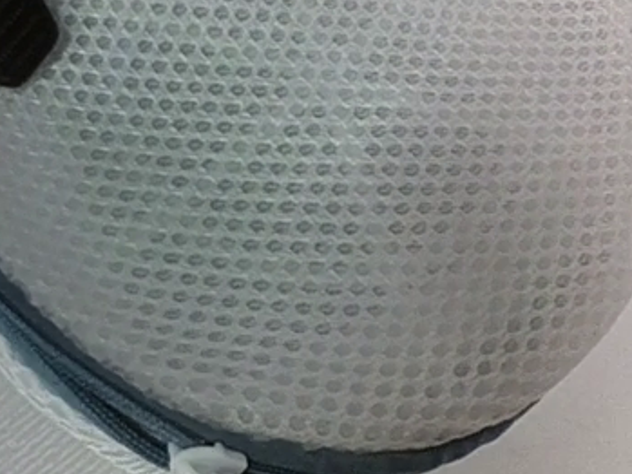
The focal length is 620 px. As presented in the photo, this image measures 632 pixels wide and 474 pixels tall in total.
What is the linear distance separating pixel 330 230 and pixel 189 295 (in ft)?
0.087

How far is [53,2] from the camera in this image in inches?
4.34

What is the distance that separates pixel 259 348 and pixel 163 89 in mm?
50

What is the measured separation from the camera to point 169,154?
4.26 inches

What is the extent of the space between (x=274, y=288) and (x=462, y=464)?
0.474ft

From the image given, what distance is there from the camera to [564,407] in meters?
0.219

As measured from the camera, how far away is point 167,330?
0.099 meters

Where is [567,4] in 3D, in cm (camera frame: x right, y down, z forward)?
(6.1, -5.3, 13.3)

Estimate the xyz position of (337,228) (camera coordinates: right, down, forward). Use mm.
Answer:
(4, -1, 108)

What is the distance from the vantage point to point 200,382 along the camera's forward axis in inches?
3.79

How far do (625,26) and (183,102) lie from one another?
0.352 ft

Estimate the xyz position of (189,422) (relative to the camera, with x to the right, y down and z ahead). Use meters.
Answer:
(-0.019, 0.029, 0.093)

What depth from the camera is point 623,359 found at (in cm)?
22.5

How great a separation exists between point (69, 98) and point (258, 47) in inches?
1.46

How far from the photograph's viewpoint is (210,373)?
3.83 inches

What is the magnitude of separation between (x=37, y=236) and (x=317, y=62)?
0.200 feet

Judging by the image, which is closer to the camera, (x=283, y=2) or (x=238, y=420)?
(x=238, y=420)

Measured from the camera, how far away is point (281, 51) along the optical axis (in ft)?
0.375

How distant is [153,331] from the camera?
98 millimetres
